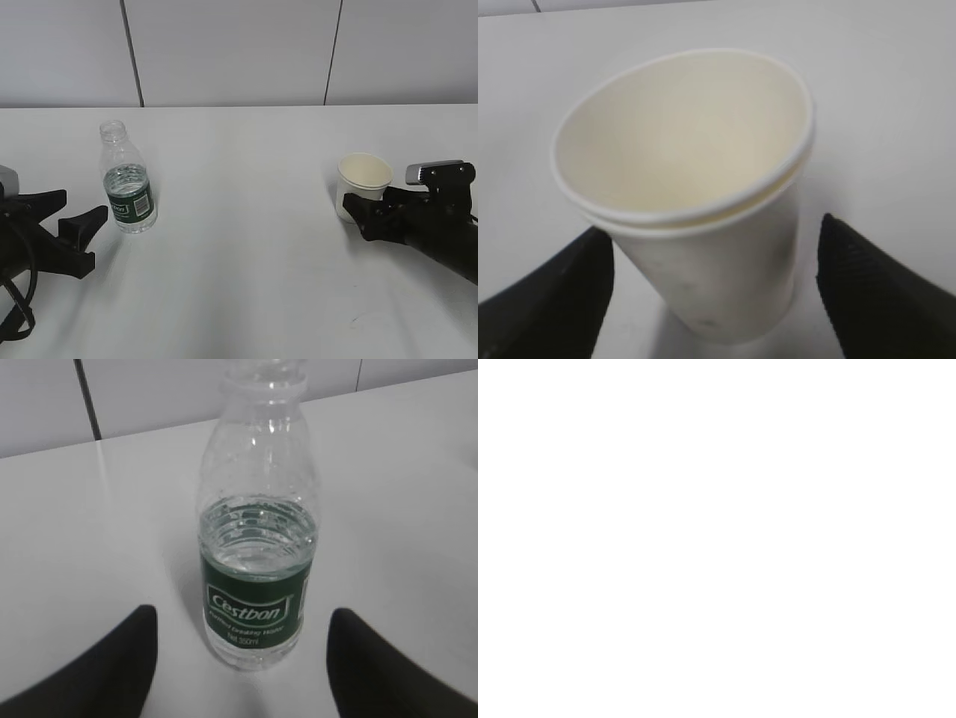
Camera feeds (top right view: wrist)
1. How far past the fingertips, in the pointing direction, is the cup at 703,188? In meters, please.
I'd say 0.024 m.
